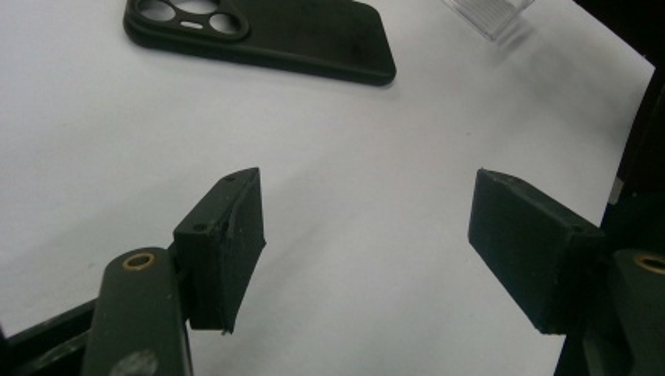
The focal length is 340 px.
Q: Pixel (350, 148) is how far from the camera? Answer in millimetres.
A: 200
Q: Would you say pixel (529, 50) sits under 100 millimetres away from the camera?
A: nope
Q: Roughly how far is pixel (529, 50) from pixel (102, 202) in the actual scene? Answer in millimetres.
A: 379
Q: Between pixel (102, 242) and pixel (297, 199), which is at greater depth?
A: pixel (297, 199)
